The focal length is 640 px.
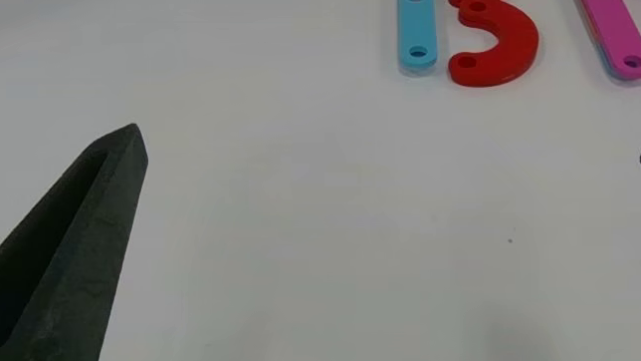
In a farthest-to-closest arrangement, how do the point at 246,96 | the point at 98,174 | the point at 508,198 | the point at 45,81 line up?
the point at 45,81, the point at 246,96, the point at 508,198, the point at 98,174

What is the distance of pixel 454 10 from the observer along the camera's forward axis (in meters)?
0.359

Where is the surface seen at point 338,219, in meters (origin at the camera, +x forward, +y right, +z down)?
(0.273, 0.008, 0.017)

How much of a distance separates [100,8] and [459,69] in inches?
9.01

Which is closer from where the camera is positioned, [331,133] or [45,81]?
[331,133]

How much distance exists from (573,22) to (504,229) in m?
0.147

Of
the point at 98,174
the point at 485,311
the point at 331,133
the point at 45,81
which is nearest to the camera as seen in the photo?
the point at 98,174

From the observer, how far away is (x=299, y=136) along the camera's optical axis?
1.013 ft

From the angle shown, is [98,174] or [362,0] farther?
[362,0]

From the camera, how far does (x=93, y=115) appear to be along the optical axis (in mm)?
337

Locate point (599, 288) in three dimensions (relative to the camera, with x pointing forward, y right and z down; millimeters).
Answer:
(237, 105, 41)

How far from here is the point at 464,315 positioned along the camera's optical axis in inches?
9.31

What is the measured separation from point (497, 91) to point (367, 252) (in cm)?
11.3

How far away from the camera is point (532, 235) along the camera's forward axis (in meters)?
0.256

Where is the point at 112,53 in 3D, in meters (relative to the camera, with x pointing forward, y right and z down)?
(0.369, -0.118, -0.072)

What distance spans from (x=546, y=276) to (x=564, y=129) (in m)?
0.082

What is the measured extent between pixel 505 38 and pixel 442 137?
0.074 metres

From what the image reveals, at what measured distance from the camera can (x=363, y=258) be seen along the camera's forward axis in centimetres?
25.9

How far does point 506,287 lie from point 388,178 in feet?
0.237

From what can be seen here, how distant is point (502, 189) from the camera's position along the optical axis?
272 mm

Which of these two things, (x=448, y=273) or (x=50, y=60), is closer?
(x=448, y=273)

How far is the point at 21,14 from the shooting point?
0.407 meters

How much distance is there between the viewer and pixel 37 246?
9.1cm
